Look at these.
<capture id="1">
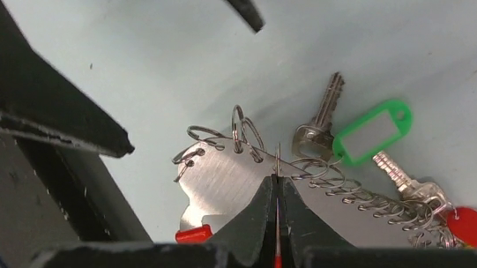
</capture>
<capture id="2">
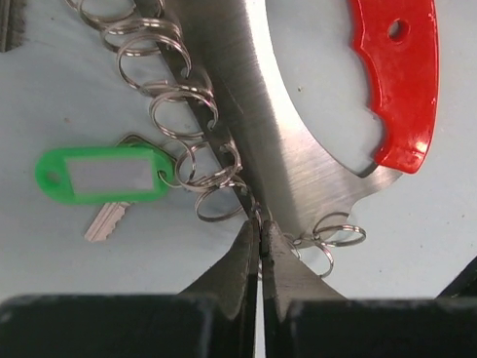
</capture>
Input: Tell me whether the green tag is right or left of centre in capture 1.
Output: right
